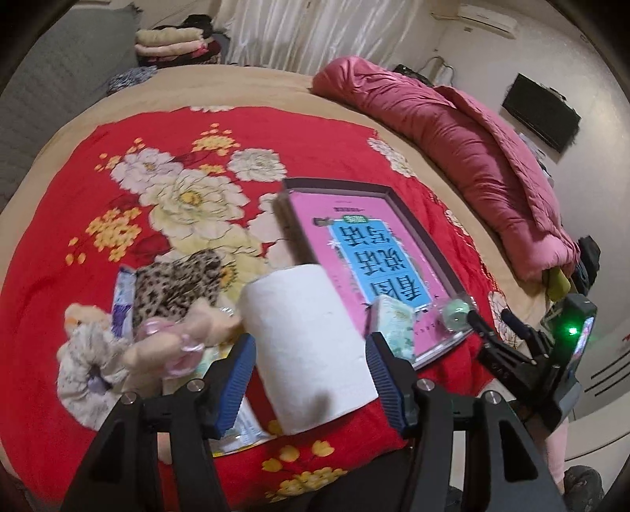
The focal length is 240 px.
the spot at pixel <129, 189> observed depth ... 28.7 cm
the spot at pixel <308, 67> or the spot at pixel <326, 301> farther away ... the spot at pixel <308, 67>
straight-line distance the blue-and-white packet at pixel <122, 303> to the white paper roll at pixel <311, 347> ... 17.6 cm
